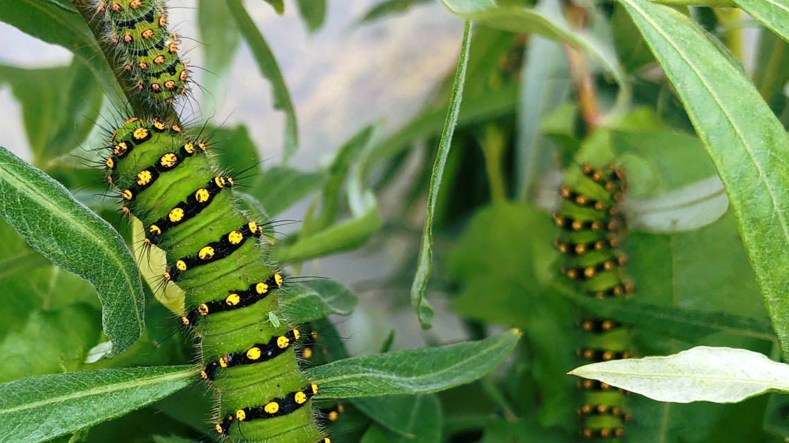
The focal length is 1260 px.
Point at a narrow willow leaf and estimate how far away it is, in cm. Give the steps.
Location: (436, 188)
Opposite edges: (422, 328), (468, 21)
Span in pixels = √((468 - 422)² + (328 - 21)²) = 310 px
True span ≈ 3.3 cm
Depth = focal length × true span / span in pixels = 1260 × 3.3 / 310 = 13.4 cm
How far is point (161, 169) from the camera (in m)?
0.143
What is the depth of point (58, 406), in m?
0.133
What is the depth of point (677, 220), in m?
0.182
